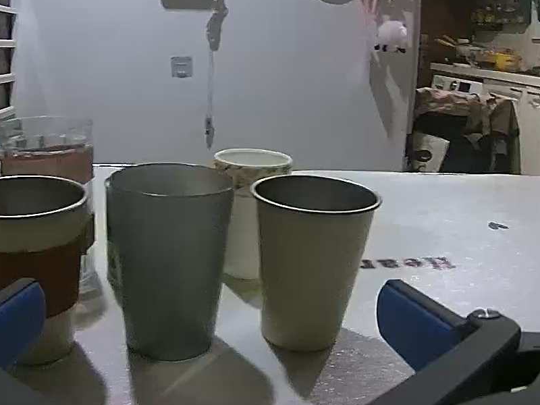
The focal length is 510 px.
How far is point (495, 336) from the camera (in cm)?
8.1
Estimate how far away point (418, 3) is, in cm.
129.8
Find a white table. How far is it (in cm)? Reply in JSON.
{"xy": [516, 233], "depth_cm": 52.0}
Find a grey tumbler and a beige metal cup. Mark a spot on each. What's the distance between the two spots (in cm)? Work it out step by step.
Grey tumbler: pixel (169, 256), depth ≈ 27.5 cm
Beige metal cup: pixel (312, 267), depth ≈ 28.7 cm
Difference across the image ≈ 8.3 cm
Depth difference = 28.7 - 27.5 = 1.2 cm
Total distance = sqrt(difference across the image^2 + depth difference^2) = sqrt(8.3^2 + 1.2^2) = 8.4 cm
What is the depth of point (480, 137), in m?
1.440
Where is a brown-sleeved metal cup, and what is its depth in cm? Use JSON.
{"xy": [23, 254], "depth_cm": 25.0}
